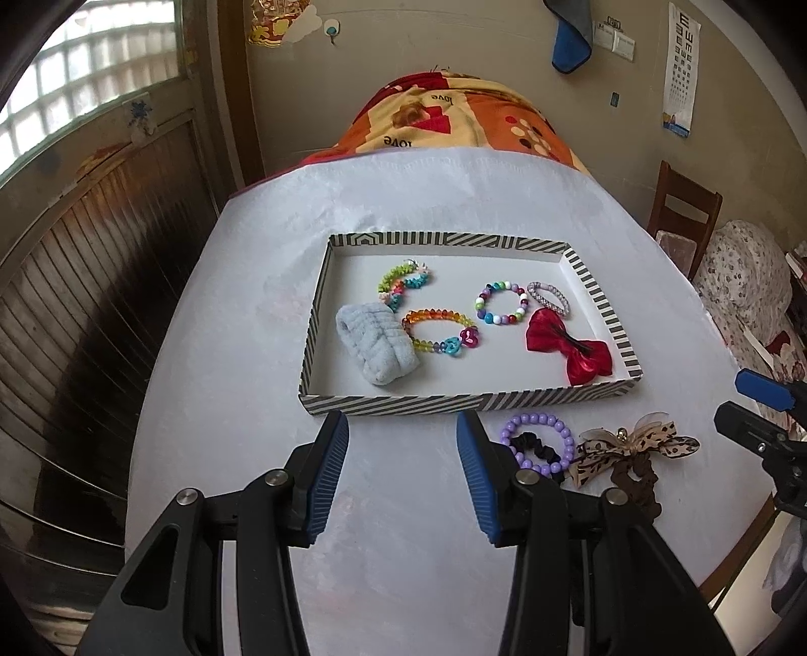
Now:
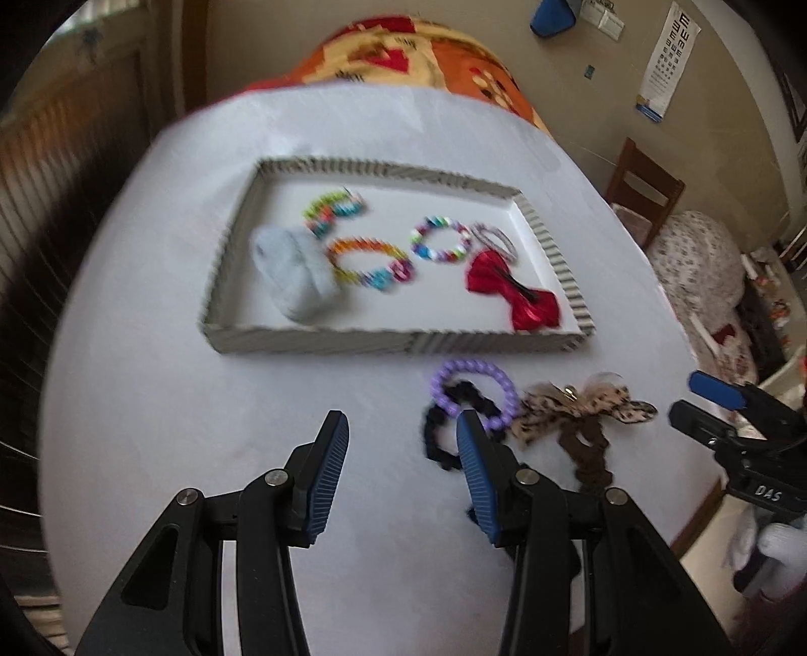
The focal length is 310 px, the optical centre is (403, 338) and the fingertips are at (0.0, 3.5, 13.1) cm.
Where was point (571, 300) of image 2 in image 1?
[620, 347]
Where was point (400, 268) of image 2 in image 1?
[467, 335]
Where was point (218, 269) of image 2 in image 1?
[306, 342]
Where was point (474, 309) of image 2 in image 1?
[535, 366]
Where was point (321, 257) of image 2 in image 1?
[398, 329]
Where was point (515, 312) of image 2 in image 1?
[571, 365]
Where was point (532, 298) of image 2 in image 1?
[585, 351]
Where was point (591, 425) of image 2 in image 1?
[642, 462]
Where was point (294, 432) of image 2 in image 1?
[384, 483]
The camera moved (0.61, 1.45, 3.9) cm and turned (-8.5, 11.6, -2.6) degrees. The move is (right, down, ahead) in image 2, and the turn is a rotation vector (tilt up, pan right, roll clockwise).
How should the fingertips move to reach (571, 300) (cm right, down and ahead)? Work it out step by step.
In image 1: (620, 347)
Lens distortion: too large to triangulate
Estimated depth ~ 28.7 cm
Right of the camera ~ 17.4 cm
Down from the camera ~ -3.9 cm
From the fingertips = (right, down, depth) - fingertips = (17.4, -3.9, 28.7) - (0.0, 3.5, 13.1) = (17.4, -7.4, 15.6) cm
Between the fingers? no
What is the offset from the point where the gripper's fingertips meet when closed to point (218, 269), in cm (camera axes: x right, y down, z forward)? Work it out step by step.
In image 1: (306, 342)
Lens distortion: too large to triangulate
Estimated depth ~ 19.9 cm
Right of the camera ~ -13.9 cm
Down from the camera ~ -5.2 cm
From the fingertips = (right, down, depth) - fingertips = (-13.9, -5.2, 19.9) - (0.0, 3.5, 13.1) = (-13.9, -8.7, 6.8) cm
Between the fingers? no
